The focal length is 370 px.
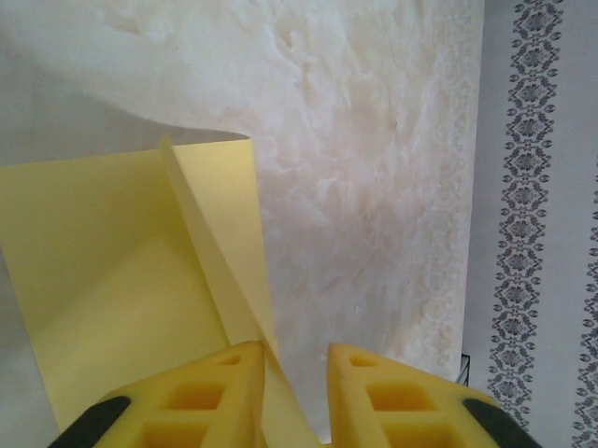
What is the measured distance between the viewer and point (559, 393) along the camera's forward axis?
62.6cm

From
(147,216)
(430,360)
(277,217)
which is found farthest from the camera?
(430,360)

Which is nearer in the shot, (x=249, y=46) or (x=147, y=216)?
(x=147, y=216)

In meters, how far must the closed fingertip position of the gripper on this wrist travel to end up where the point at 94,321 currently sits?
0.064

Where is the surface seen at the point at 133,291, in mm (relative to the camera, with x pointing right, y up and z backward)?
(-53, -21, -120)

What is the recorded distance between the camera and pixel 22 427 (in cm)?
9.9

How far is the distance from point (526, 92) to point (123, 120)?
72.7cm

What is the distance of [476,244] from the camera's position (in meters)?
0.689

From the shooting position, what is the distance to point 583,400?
60.7cm

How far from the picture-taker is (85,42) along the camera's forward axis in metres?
0.105

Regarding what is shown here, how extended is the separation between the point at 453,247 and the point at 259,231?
43.0 cm

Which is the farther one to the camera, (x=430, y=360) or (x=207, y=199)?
(x=430, y=360)

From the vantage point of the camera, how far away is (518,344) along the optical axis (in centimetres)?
65.8

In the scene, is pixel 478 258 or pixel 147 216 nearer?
pixel 147 216

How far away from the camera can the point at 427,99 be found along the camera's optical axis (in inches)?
14.71

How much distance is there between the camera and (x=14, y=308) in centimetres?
9.5

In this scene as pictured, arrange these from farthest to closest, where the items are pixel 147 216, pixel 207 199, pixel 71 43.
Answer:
pixel 207 199, pixel 147 216, pixel 71 43

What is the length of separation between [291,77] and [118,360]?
5.80 inches

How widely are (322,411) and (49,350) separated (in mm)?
183

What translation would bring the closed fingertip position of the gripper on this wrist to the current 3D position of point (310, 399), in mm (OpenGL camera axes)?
(10, -71, -130)

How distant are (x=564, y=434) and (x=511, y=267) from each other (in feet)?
0.962

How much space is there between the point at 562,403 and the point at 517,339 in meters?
0.120

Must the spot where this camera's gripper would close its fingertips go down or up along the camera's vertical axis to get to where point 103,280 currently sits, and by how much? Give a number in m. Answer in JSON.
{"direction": "up", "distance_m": 0.018}

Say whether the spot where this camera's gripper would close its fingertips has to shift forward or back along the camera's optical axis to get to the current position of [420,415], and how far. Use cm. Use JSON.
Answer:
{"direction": "back", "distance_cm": 3.4}

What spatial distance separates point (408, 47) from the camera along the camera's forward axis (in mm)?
321

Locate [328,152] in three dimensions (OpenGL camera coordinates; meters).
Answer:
(0.021, 0.045, -0.220)

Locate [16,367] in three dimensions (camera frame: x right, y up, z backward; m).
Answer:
(-0.073, -0.037, -0.096)
